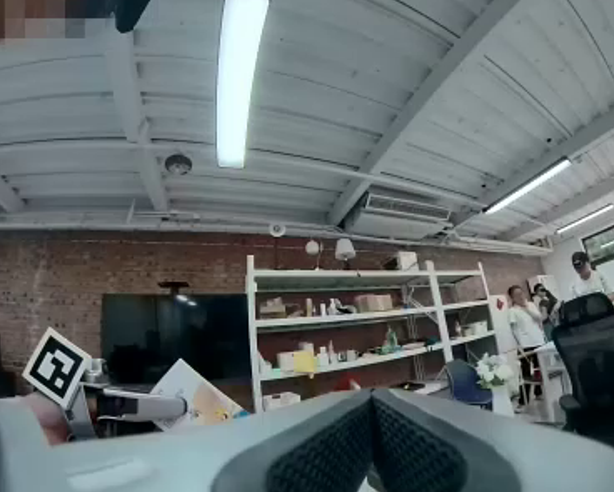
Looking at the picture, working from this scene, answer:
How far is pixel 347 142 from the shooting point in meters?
2.173

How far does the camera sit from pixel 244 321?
210.7cm

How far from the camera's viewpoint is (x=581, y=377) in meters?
0.756

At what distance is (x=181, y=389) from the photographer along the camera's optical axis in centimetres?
30.0

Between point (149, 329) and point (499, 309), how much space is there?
3.913 metres

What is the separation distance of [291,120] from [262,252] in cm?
146.1

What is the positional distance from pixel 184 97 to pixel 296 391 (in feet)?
8.850

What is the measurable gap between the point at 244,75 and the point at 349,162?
1408 millimetres

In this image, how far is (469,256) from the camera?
12.179 feet

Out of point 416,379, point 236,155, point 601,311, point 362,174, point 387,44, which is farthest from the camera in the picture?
point 416,379

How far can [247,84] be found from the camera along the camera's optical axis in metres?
1.285

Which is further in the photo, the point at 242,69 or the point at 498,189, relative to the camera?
the point at 498,189

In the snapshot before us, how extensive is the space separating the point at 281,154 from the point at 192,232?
131.0cm

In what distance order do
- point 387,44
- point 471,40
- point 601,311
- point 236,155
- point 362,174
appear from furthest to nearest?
point 362,174 > point 236,155 > point 387,44 > point 471,40 > point 601,311

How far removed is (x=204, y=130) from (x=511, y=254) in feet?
18.164

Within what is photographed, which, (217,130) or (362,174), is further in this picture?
(362,174)

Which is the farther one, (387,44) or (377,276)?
(377,276)

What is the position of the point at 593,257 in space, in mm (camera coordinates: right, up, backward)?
(6075, -121, -3236)

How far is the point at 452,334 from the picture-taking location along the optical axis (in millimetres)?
2905

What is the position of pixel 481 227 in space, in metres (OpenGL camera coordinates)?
(3.100, 0.388, -3.828)

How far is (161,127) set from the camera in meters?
1.927

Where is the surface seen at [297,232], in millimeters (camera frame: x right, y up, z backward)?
(-110, 155, -2996)

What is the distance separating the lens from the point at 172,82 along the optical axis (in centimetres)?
158.0
